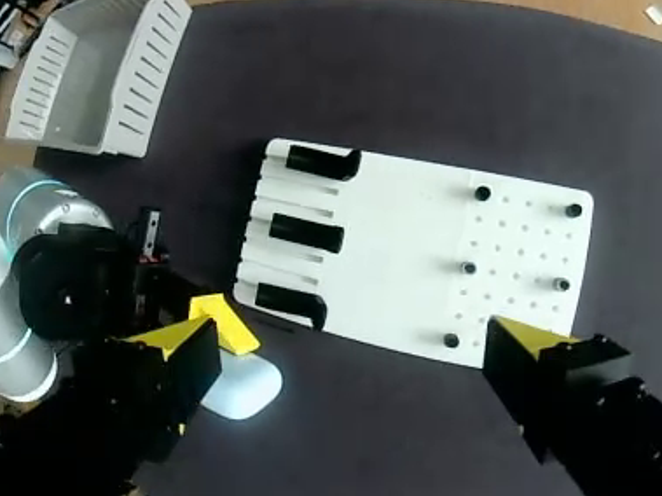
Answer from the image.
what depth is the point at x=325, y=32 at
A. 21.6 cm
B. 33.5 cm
B
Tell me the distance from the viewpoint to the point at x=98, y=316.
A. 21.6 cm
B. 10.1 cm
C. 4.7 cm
A
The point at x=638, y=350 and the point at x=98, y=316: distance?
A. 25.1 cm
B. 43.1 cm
B
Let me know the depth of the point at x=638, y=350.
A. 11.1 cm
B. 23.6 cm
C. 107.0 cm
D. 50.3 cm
B
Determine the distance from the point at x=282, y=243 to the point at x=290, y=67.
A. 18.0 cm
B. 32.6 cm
A
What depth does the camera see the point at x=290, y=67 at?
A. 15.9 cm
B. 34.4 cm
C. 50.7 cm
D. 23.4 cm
B
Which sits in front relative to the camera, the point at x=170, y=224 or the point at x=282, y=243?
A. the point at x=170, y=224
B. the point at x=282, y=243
B
